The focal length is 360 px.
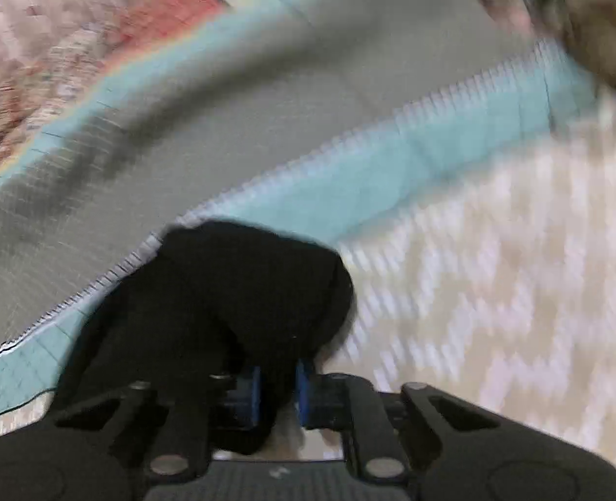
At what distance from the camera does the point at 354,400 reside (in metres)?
0.08

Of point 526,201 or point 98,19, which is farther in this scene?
point 98,19

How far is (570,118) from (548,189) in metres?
0.11

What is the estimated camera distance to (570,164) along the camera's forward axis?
0.24 meters

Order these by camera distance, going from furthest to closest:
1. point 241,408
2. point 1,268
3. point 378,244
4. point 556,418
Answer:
1. point 1,268
2. point 378,244
3. point 556,418
4. point 241,408

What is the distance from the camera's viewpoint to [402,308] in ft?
0.77

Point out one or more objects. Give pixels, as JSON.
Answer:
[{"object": "pants", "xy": [245, 281]}]

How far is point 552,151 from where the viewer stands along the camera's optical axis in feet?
0.84

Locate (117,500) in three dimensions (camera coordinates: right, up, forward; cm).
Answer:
(-2.8, -3.8, 4.0)

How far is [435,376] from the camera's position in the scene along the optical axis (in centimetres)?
19.7

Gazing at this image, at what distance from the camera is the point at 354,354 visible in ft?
0.74

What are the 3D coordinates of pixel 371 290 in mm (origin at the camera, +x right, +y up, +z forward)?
(44, -27, 253)

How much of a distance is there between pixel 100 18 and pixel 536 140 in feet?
4.04

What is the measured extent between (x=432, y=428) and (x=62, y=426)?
80 millimetres

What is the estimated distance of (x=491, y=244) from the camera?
0.770 feet

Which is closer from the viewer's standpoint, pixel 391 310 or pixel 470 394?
pixel 470 394

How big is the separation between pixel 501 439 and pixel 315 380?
0.186 feet

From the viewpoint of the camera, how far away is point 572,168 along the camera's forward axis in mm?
240
